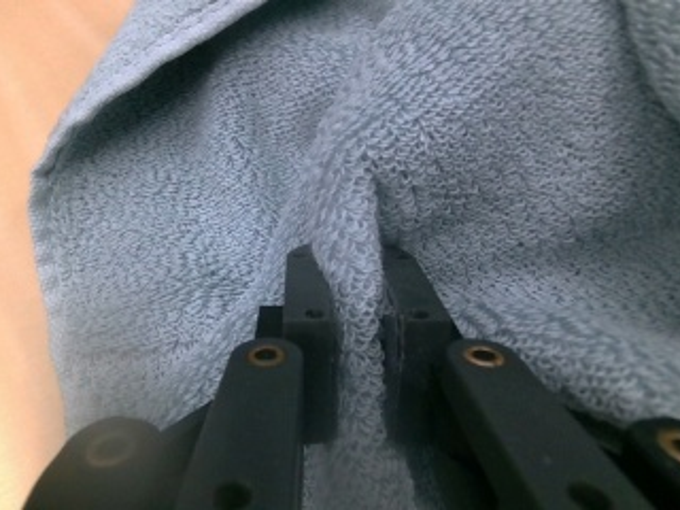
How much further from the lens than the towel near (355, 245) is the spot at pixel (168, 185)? 5.0 cm
